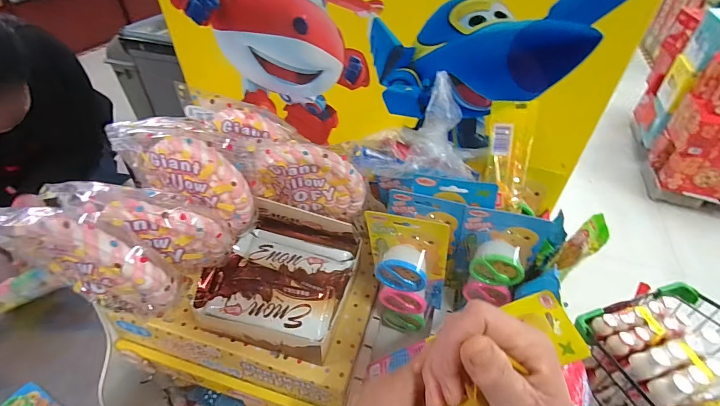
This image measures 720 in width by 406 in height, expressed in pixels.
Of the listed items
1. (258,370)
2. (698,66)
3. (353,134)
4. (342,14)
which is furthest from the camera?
(698,66)

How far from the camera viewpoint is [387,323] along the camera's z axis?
0.447m

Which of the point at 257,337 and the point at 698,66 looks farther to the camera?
the point at 698,66

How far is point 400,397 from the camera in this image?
254 mm

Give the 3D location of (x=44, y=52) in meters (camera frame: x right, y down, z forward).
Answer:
(-0.725, -0.345, 0.838)

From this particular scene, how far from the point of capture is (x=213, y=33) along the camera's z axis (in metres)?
0.404

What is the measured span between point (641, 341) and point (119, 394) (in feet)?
3.224

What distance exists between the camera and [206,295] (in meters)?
0.382

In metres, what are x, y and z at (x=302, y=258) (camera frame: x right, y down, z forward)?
(-0.065, 0.063, 0.414)

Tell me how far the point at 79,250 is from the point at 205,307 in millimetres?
135

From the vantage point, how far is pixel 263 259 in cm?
41.8

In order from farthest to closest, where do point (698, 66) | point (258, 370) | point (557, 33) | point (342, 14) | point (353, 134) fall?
point (698, 66) → point (353, 134) → point (258, 370) → point (342, 14) → point (557, 33)

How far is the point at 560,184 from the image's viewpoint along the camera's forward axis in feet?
1.270

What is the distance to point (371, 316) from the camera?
0.437 metres

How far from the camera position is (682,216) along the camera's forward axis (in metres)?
2.092

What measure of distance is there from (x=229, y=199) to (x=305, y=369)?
0.617 ft

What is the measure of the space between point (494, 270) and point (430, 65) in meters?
0.209

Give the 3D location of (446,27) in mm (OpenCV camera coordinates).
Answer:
(78, -157, 328)

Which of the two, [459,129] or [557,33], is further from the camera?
[459,129]

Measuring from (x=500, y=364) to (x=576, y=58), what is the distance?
26.4 cm

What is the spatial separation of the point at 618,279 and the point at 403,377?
1.834m

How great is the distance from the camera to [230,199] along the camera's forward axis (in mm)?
372
